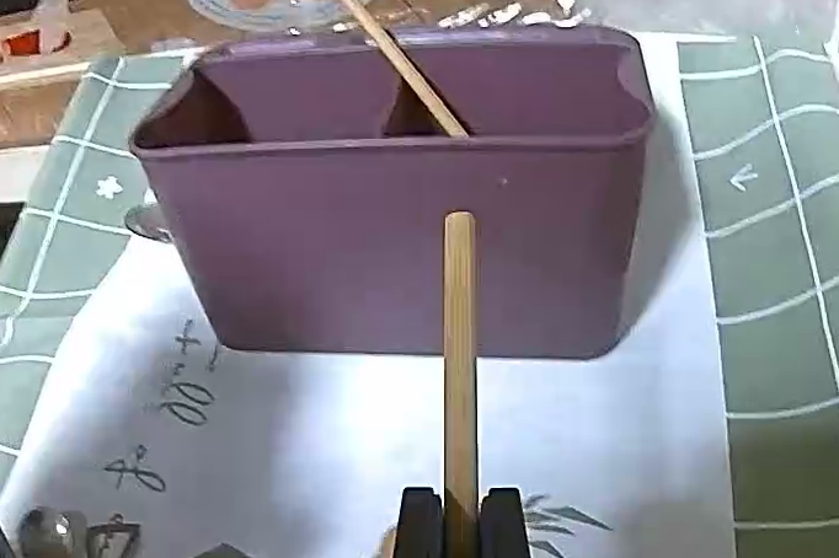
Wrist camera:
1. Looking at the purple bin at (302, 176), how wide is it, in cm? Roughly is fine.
About 11 centimetres.
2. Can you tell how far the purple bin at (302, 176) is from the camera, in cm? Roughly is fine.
It's roughly 25 centimetres from the lens.
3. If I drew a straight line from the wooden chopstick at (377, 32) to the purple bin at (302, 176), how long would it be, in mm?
Around 78 millimetres.
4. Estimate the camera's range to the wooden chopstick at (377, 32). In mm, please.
285 millimetres from the camera.
